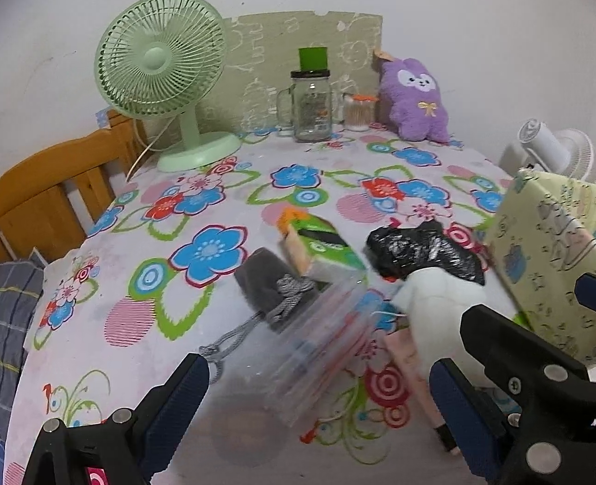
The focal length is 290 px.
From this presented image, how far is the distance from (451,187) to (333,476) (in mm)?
379

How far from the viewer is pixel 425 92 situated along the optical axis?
49.4 centimetres

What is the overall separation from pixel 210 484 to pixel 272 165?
415 millimetres

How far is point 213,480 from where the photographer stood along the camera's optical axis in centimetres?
11.5

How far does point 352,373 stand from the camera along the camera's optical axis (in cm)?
16.7

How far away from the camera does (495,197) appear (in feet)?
1.12

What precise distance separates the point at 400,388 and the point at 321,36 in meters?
0.66

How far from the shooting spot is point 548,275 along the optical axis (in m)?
0.15

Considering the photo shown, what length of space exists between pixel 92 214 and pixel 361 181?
0.71 metres

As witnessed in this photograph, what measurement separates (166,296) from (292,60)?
1.813ft

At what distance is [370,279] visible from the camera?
0.758 ft

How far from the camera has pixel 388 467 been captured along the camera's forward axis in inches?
4.54

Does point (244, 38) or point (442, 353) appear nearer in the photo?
point (442, 353)

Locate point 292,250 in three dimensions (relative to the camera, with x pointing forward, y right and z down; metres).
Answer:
(0.210, -0.004, 0.006)

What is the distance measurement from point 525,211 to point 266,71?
1.878 feet

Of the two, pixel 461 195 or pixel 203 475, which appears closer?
pixel 203 475

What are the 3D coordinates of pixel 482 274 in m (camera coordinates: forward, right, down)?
(0.204, 0.156, 0.023)

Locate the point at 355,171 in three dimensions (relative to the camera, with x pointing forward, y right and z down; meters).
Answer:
(0.402, 0.082, -0.105)

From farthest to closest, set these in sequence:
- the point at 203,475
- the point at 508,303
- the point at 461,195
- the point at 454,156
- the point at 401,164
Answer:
the point at 454,156
the point at 401,164
the point at 461,195
the point at 508,303
the point at 203,475

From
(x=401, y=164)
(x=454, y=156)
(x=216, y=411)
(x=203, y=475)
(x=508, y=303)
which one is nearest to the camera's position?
(x=203, y=475)

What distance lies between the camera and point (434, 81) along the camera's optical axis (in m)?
0.52

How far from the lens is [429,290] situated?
6.86 inches

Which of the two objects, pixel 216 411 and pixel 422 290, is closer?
pixel 216 411
